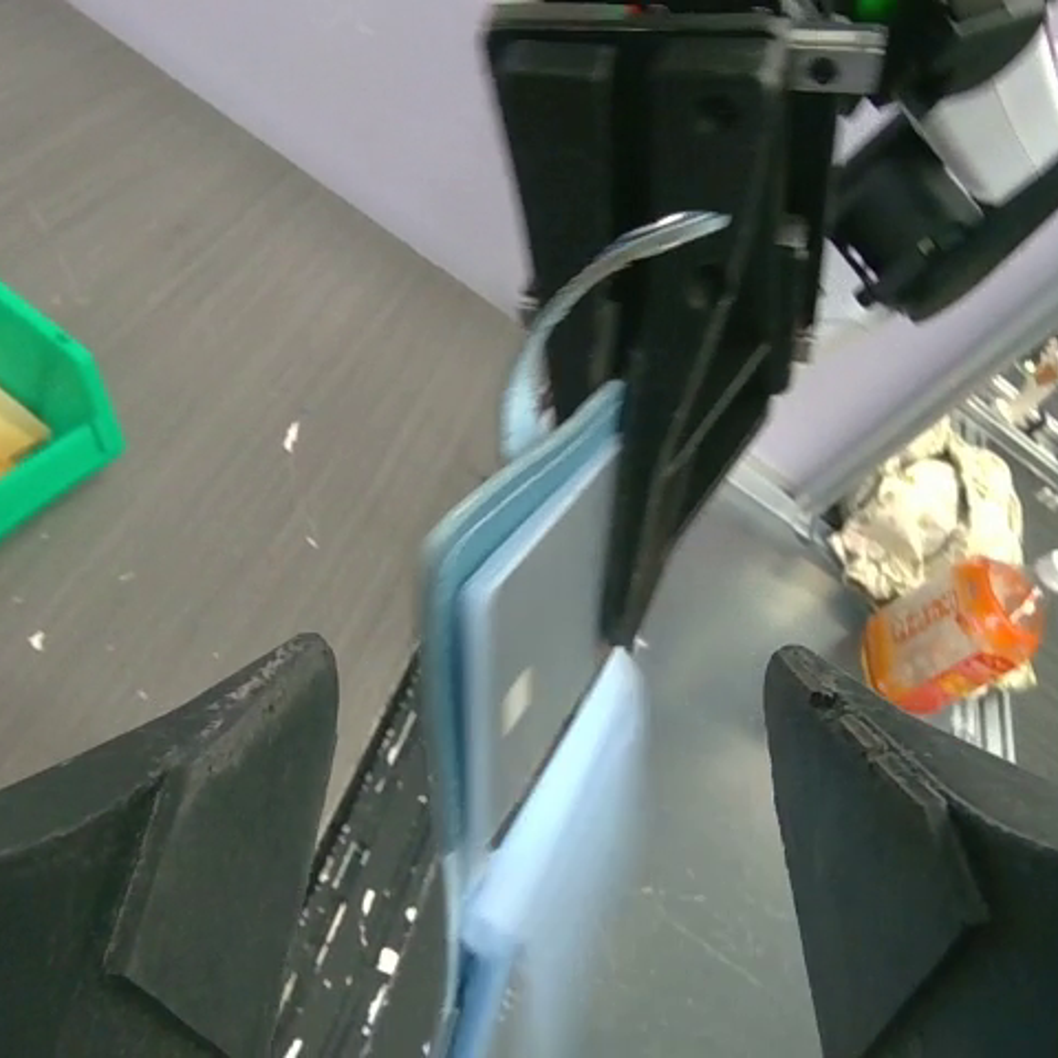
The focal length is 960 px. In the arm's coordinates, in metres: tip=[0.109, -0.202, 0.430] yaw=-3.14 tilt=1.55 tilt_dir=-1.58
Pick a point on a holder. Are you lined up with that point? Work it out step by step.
Holder: at (527, 662)
Going straight down, the gripper lands at: (519, 673)
Offset right in the image: about 0.004 m
Offset up in the image: about 0.007 m
Image right, in the arm's axes = (cos(yaw), sin(yaw)) = (cos(-3.14), sin(-3.14)) = (-1.000, -0.002)
Image up, in the arm's axes = (-sin(yaw), cos(yaw)) = (0.002, -1.000)
Move = offset right * image right + offset up * image up = 0.004 * (-1.000, -0.002) + 0.007 * (0.002, -1.000) = (-0.004, -0.007) m
Target = tip + move = (0.109, -0.202) + (-0.004, -0.007) = (0.105, -0.209) m
Distance to move = sqrt((-0.004)^2 + (-0.007)^2) = 0.008 m
Lined up (within 0.02 m)? 0.008 < 0.02, so yes
